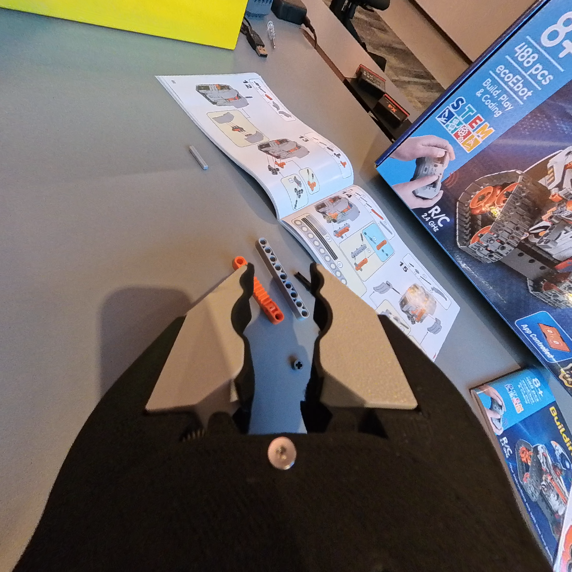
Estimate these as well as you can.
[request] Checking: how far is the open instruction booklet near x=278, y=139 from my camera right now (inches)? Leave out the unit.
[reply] 9.8
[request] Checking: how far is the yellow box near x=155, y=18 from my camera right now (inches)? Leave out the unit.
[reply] 9.2
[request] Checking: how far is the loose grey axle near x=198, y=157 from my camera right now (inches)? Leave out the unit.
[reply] 7.9
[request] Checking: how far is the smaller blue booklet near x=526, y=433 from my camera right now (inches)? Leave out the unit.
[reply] 8.7
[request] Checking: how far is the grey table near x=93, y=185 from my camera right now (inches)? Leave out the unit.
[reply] 6.3
